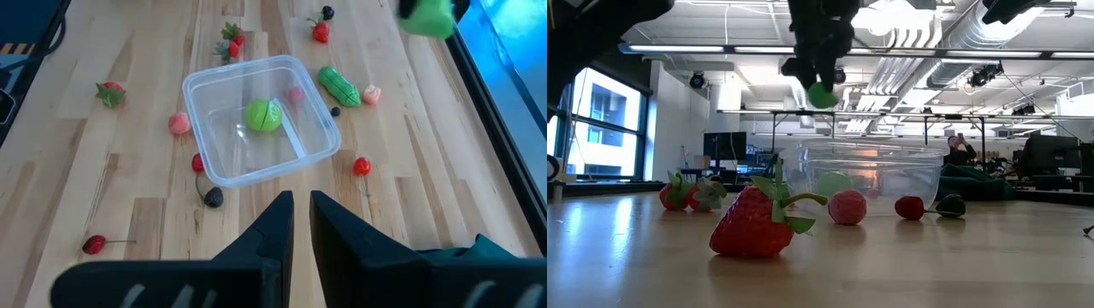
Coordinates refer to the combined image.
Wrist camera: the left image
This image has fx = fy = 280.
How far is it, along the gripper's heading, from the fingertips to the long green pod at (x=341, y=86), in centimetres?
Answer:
Close to 36.4 cm.
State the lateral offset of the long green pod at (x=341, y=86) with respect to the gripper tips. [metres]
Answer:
For the long green pod at (x=341, y=86): 0.094 m right.
